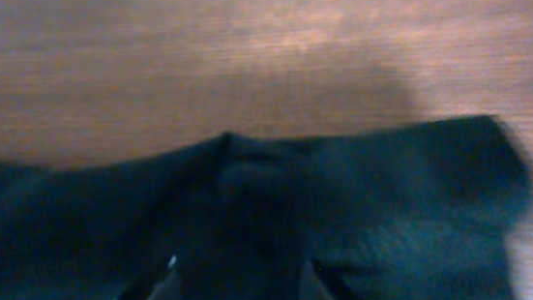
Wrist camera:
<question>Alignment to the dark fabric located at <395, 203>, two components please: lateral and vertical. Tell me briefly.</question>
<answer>Roughly 54 millimetres to the right and 12 millimetres up.</answer>
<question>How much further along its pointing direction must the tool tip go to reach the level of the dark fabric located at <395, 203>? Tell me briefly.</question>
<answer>21 millimetres from the fingertips.</answer>
